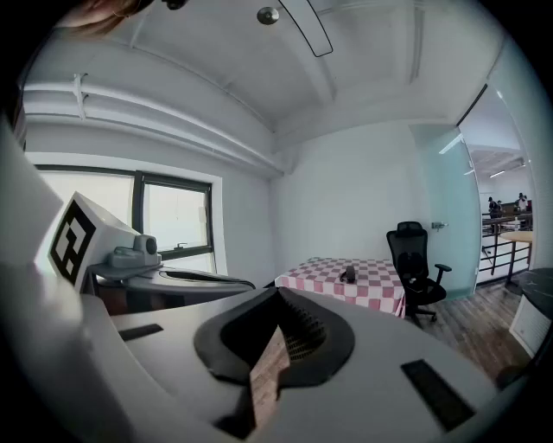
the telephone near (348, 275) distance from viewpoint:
722 mm
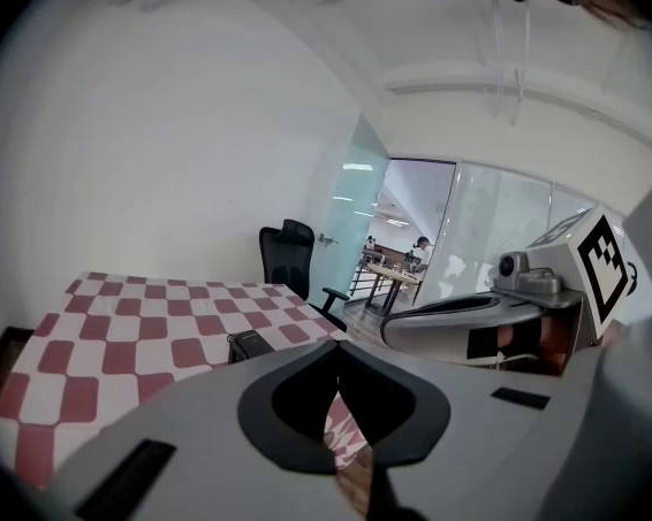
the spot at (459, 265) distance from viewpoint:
1577 mm
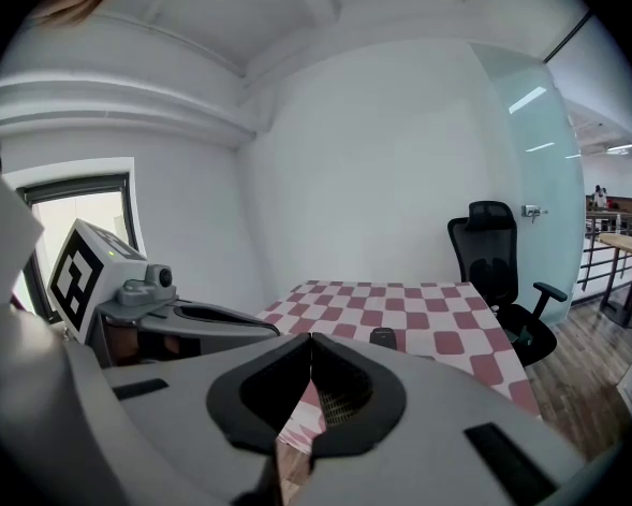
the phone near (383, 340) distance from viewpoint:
311 mm
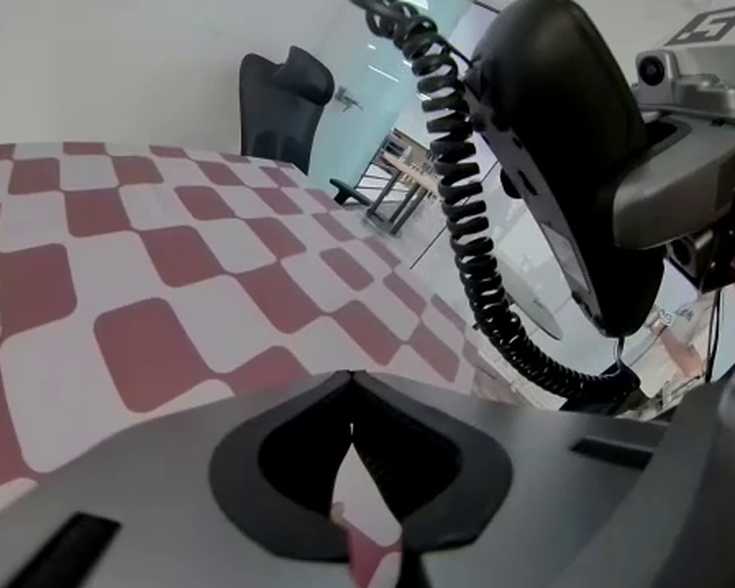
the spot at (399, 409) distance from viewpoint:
82 mm
